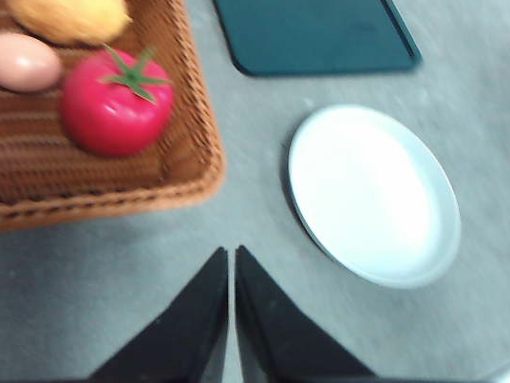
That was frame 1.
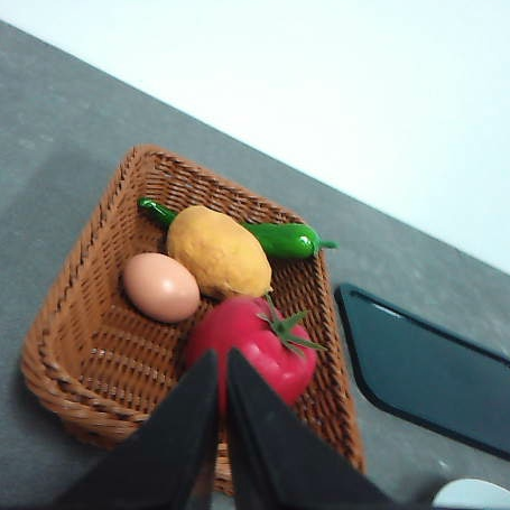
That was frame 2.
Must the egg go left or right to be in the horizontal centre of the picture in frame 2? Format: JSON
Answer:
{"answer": "right"}
